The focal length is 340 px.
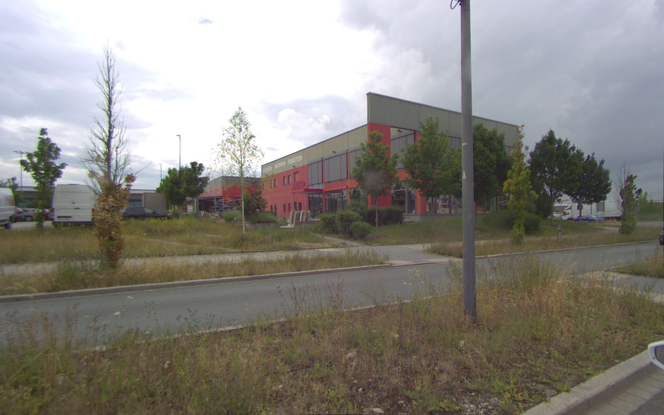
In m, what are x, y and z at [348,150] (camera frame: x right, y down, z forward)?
(1.75, -7.44, 44.32)

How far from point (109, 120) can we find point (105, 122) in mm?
147

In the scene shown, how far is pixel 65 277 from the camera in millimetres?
7324

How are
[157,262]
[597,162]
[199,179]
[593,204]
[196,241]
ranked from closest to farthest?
[157,262] < [196,241] < [199,179] < [597,162] < [593,204]

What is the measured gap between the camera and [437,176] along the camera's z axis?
22.4 meters

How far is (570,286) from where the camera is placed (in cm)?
584

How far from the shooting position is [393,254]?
13.3 meters

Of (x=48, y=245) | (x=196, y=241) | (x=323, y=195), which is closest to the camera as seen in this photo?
(x=48, y=245)

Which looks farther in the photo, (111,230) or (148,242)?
(148,242)

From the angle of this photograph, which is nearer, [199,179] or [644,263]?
[644,263]

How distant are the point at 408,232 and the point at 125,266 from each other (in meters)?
16.9

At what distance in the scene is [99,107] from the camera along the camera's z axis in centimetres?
828

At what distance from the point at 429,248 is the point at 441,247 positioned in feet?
2.13

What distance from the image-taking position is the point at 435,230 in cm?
2374

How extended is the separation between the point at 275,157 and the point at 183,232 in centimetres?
4815

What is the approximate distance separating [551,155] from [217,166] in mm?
30982

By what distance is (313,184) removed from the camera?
52719mm

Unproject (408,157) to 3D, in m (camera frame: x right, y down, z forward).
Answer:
(5.29, -3.62, 24.40)

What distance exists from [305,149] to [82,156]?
47.5 meters

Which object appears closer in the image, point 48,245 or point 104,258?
point 104,258

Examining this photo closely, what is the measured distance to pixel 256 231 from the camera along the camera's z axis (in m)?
20.4

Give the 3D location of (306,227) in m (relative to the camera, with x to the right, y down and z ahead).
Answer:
(-1.78, 1.04, 21.36)

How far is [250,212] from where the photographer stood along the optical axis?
25.2 metres
